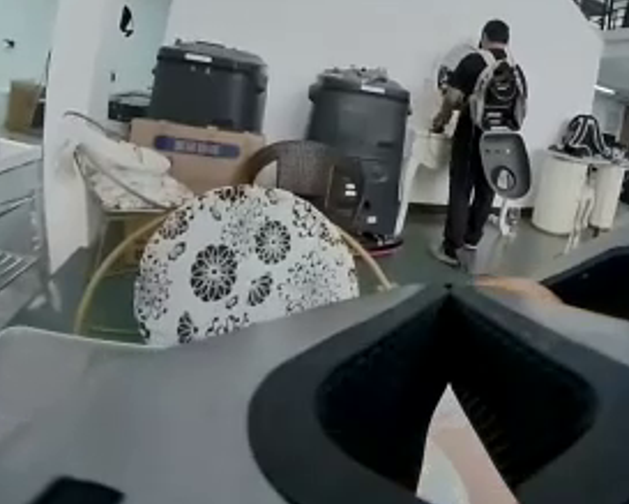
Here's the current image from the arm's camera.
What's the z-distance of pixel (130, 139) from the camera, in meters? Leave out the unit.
1.481
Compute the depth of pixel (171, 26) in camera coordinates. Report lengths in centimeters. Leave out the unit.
199.1
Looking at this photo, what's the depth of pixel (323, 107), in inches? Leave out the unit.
66.2
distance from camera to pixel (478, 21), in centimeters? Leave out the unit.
205.7
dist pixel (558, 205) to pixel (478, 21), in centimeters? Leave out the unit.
174.1
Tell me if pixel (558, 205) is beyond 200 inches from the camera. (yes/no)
No.
